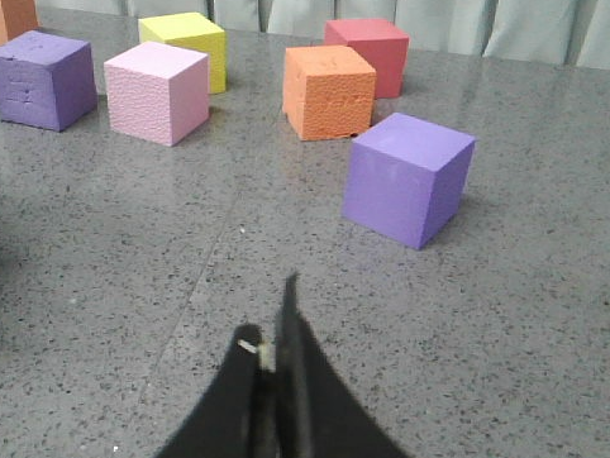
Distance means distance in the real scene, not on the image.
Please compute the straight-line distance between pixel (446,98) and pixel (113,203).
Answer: Approx. 13.8 in
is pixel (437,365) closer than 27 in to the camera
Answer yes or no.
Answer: Yes
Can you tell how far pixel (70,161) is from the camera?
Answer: Approx. 18.4 in
